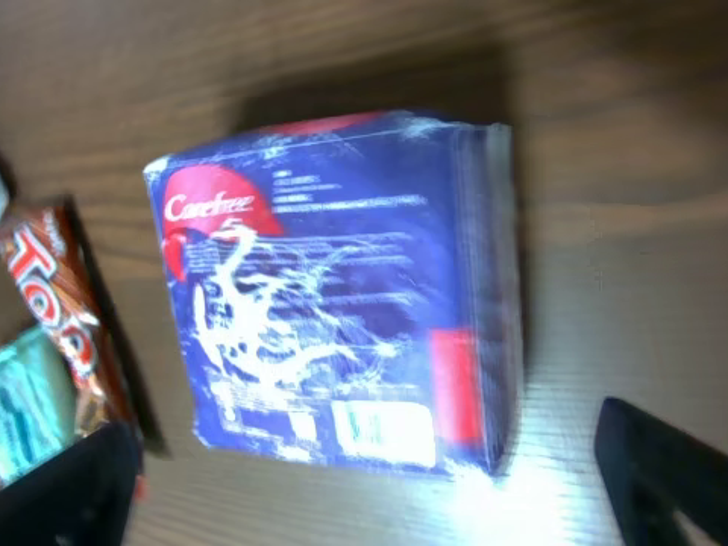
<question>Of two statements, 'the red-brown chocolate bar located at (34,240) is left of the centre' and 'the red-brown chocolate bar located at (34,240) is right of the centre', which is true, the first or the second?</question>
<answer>the first</answer>
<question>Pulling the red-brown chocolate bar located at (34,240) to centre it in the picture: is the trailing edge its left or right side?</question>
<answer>left</answer>
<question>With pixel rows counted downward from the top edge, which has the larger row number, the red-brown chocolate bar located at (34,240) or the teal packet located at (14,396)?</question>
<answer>the teal packet</answer>
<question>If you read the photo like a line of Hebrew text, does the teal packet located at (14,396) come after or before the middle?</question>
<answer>after</answer>
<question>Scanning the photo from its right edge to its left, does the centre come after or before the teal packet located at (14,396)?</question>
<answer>before</answer>
